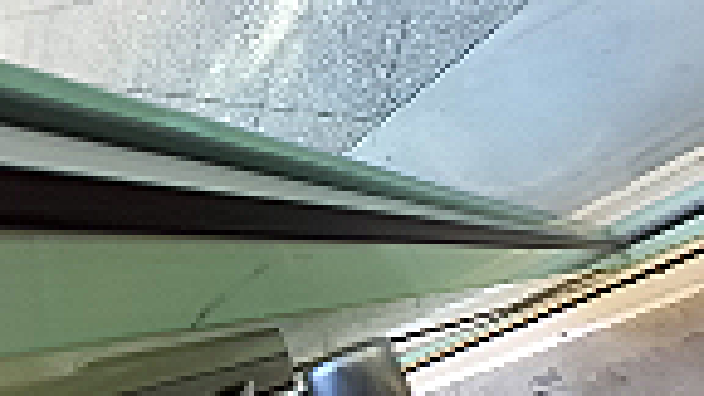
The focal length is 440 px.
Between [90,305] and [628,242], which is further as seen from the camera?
[628,242]

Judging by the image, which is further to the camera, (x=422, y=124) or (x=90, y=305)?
(x=422, y=124)

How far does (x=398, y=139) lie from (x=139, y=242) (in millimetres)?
1056

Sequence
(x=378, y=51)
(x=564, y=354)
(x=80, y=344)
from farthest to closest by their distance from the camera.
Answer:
(x=378, y=51) → (x=564, y=354) → (x=80, y=344)

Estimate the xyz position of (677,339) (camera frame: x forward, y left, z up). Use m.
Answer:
(0.835, -0.594, -0.261)

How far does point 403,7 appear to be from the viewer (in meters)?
1.136

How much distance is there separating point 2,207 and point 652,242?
761mm

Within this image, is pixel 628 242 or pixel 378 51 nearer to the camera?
pixel 628 242

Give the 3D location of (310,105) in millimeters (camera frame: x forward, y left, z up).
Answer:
(1298, 123, 274)

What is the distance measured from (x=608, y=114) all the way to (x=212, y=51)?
119.4cm

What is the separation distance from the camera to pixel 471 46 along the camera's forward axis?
1062 millimetres

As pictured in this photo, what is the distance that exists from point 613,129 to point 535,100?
0.530 ft

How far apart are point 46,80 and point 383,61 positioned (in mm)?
1109

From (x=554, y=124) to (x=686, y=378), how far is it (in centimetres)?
52.9

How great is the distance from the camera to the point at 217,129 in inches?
6.49

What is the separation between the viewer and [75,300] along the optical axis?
0.461 ft

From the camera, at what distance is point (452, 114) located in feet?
3.540

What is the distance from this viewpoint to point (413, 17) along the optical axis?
3.687ft

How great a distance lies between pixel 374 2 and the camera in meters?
1.176

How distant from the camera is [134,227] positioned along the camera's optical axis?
13.3 centimetres

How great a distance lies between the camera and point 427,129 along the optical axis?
111.6cm

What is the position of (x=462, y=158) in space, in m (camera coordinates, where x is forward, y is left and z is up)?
(1.065, -0.260, 0.093)

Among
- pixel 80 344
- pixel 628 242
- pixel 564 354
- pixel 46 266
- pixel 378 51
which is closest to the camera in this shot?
pixel 46 266
